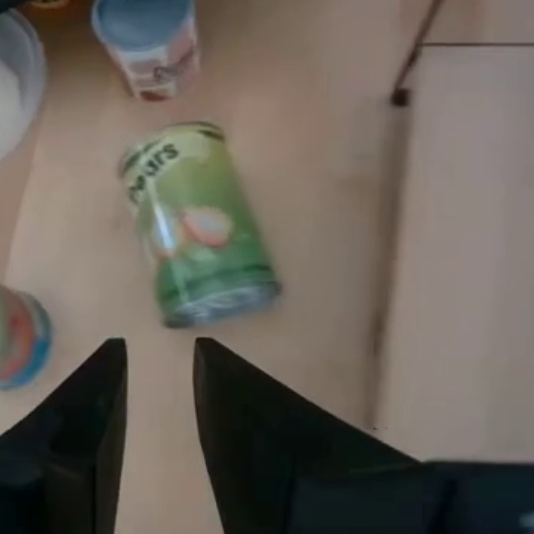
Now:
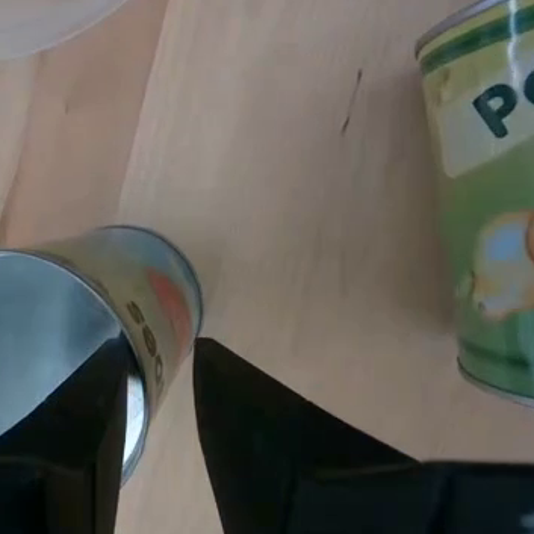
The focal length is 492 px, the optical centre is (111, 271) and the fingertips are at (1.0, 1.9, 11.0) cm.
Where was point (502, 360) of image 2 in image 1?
[172, 294]
